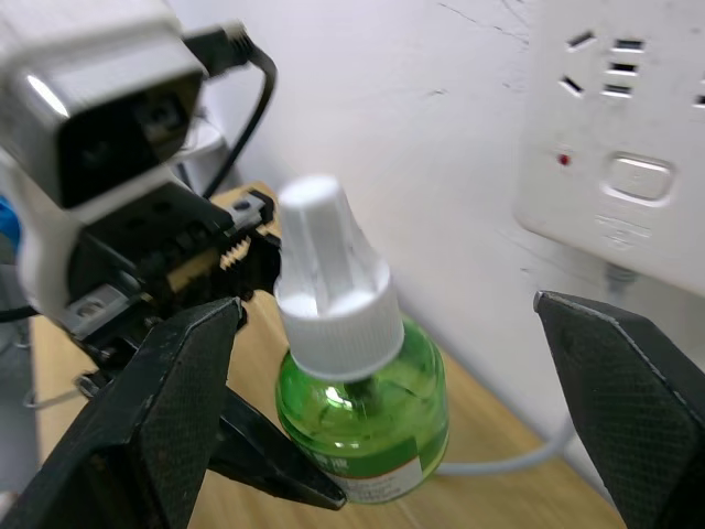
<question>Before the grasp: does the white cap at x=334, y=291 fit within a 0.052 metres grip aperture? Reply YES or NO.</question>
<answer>YES</answer>
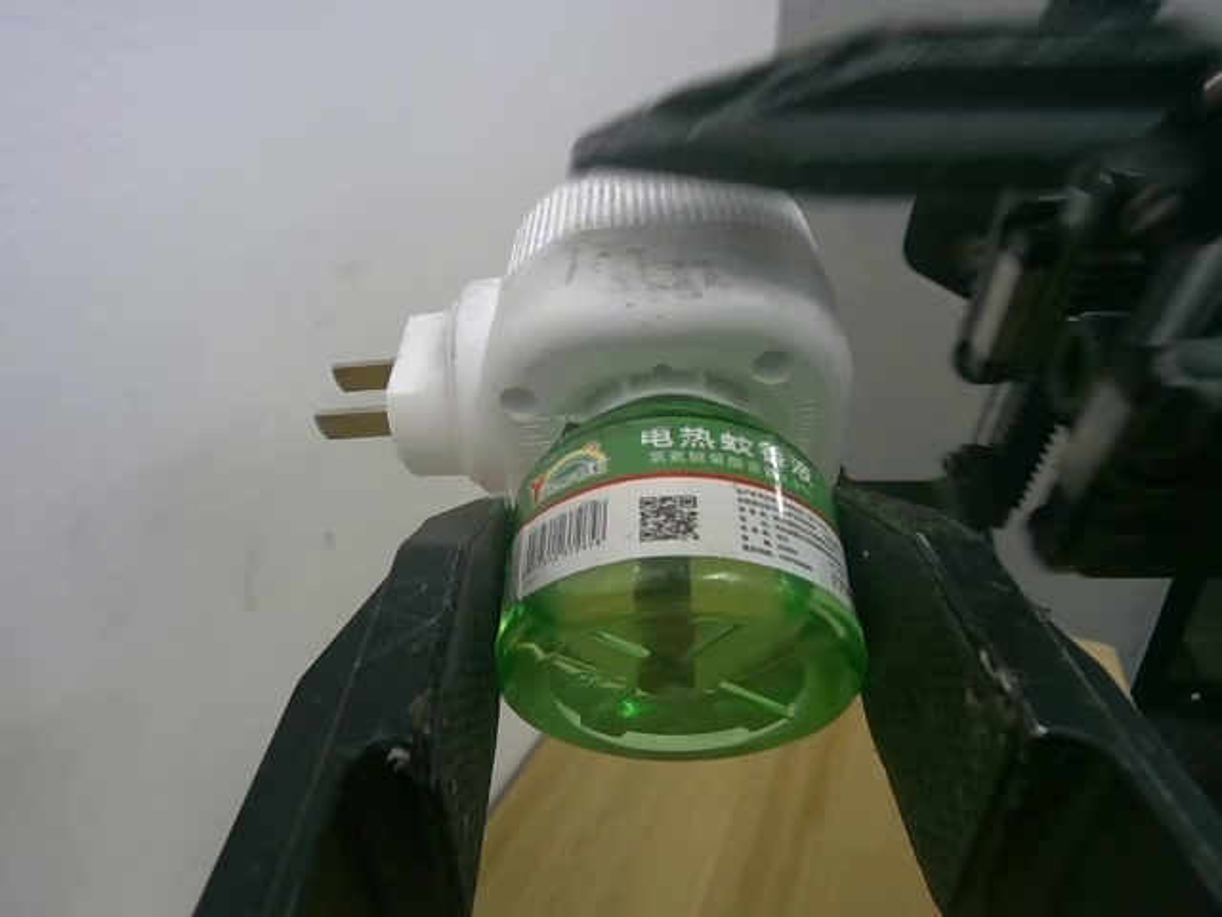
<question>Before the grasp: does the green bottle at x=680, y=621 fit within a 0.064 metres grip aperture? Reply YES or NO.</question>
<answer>YES</answer>
